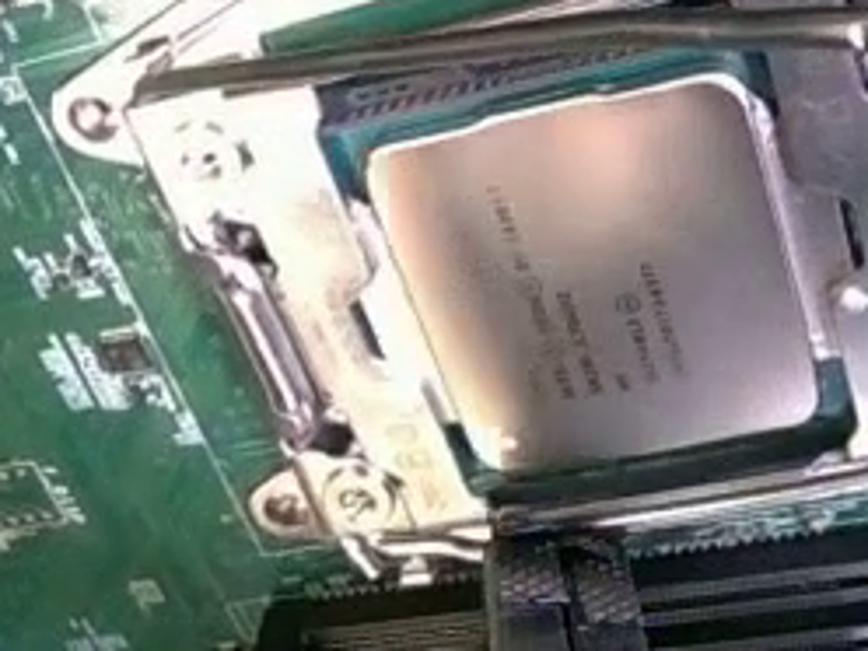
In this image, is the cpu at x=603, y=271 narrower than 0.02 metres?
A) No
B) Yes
A)
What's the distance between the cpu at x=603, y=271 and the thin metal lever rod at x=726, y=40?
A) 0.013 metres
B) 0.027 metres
B)
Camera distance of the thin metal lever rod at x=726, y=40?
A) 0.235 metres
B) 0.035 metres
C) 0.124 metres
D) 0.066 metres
C)
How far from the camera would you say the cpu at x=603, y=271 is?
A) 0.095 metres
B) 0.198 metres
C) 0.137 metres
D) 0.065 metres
C)
